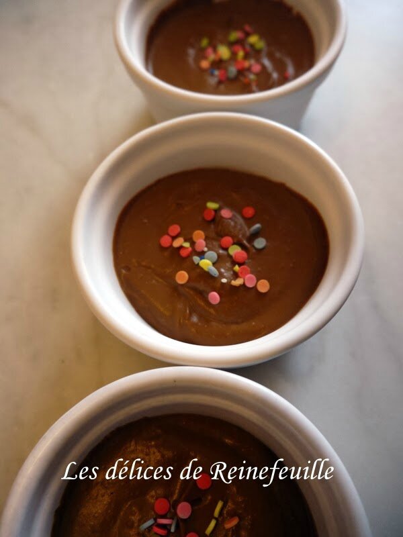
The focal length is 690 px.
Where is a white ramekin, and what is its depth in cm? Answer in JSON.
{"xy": [237, 155], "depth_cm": 24.1}
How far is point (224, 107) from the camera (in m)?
0.237
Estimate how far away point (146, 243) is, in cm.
23.3
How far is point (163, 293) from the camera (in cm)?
22.4
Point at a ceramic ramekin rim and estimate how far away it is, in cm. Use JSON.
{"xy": [236, 350], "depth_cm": 19.9}
